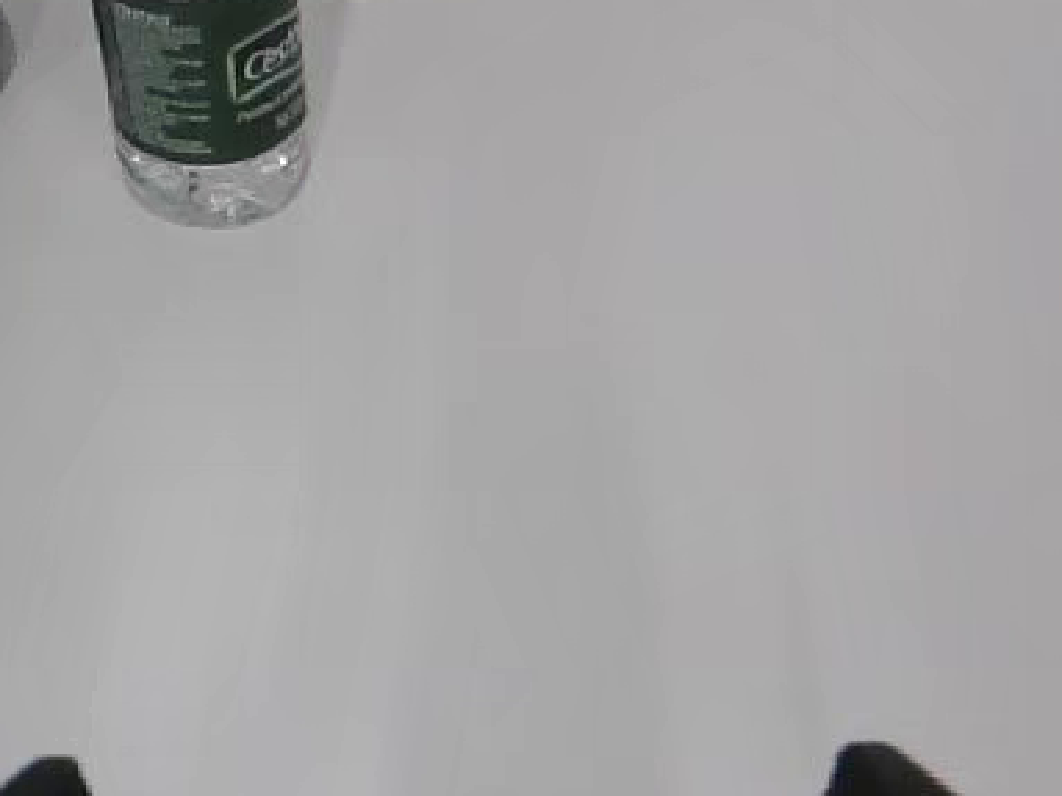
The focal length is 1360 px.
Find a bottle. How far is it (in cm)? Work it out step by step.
Location: (203, 42)
Opposite edges: (112, 96), (303, 81)
Apparent size = sqrt((303 - 112)^2 + (96 - 81)^2) = 192 px
Physical size ≈ 5.3 cm
Distance from the camera = focal length * physical size / apparent size = 1360 * 5.3 / 192 = 37.5 cm
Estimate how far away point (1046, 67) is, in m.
0.467
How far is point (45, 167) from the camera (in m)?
0.426
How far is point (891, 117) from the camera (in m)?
0.451
